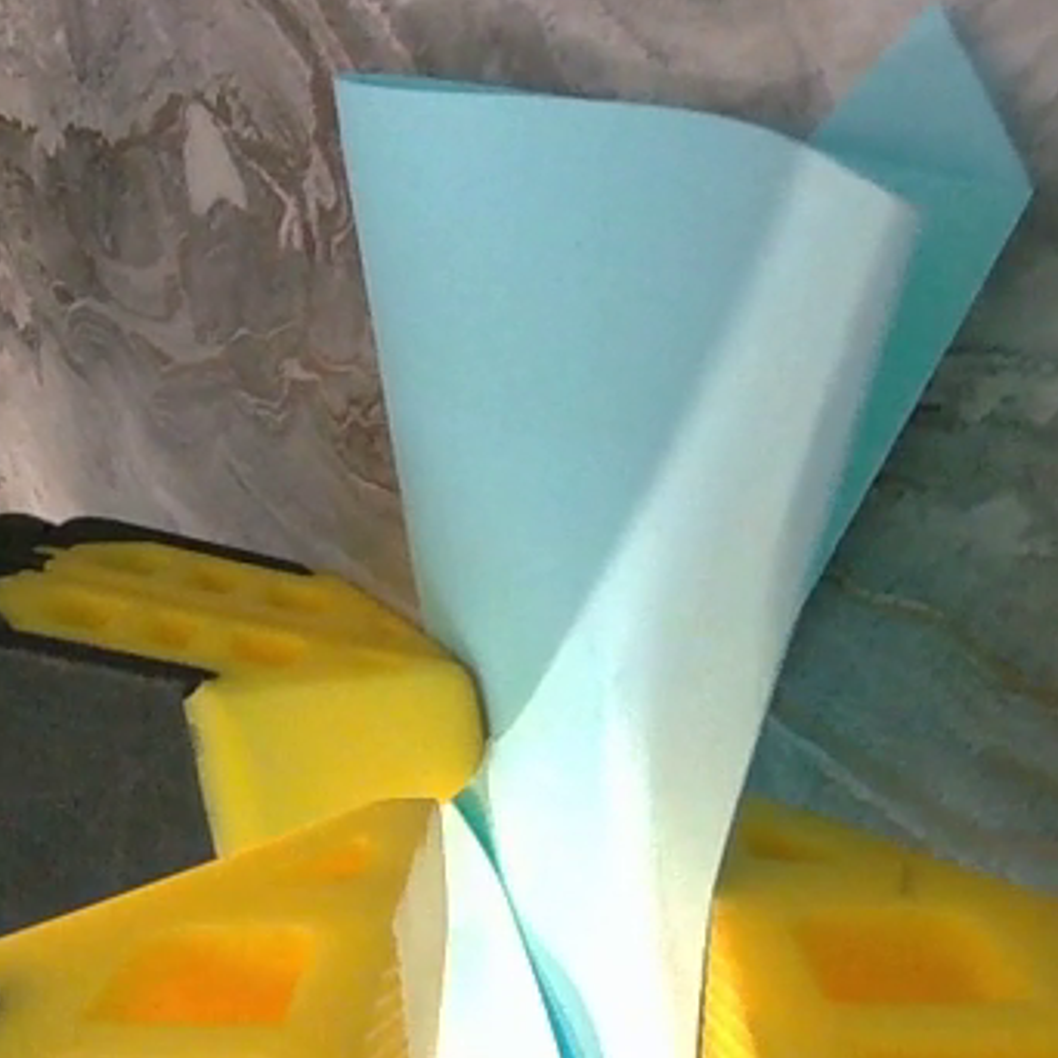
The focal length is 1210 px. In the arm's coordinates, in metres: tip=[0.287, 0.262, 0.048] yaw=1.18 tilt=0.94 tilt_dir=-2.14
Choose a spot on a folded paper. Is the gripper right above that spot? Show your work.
Folded paper: pixel (632, 422)
Spot straight below the gripper: (830, 709)
Gap right in the picture: about -0.018 m
Gap up in the picture: about 0.025 m
Picture right, in the arm's axes = (cos(yaw), sin(yaw)) = (cos(1.18), sin(1.18)) = (0.381, 0.925)
Picture up, in the arm's axes = (-sin(yaw), cos(yaw)) = (-0.925, 0.381)
Move = gap right * picture right + gap up * picture up = -0.018 * (0.381, 0.925) + 0.025 * (-0.925, 0.381) = (-0.030, -0.007) m
Goal = tip + move = (0.287, 0.262) + (-0.030, -0.007) = (0.257, 0.255) m
Distance to move = sqrt((-0.030)^2 + (-0.007)^2) = 0.031 m
Lined up (within 0.02 m)? 0.031 >= 0.02, so no
